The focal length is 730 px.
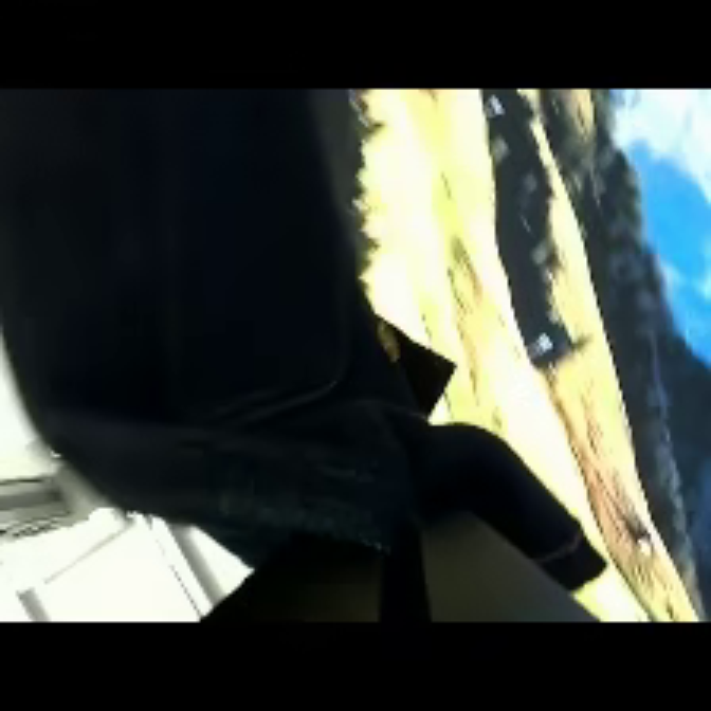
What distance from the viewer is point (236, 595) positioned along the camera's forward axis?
0.106 meters

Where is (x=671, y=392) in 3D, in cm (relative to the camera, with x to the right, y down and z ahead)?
(29.1, -0.2, 58.5)

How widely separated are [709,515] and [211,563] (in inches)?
15.53

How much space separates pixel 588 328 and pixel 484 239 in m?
0.111

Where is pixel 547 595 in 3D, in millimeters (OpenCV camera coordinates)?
(35, 29, 106)

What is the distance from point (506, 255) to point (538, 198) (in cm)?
5.4

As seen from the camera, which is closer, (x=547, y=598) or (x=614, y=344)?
(x=547, y=598)

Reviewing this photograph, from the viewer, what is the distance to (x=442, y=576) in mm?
114

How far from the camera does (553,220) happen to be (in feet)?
1.943

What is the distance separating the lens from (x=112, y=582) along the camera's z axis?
56.6 cm

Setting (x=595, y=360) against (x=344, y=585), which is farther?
(x=595, y=360)

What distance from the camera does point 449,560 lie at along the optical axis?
11.7 cm

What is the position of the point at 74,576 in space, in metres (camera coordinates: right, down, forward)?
(-0.182, 0.141, 0.566)

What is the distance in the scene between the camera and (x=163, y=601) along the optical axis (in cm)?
56.5

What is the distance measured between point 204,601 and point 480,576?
19.08 inches

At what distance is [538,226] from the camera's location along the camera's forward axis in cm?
59.2

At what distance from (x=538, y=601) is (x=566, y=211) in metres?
0.550

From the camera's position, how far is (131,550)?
1.866ft

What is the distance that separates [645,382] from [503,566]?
0.530 m

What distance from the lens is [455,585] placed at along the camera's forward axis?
0.110 metres

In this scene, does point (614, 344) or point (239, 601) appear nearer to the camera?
point (239, 601)
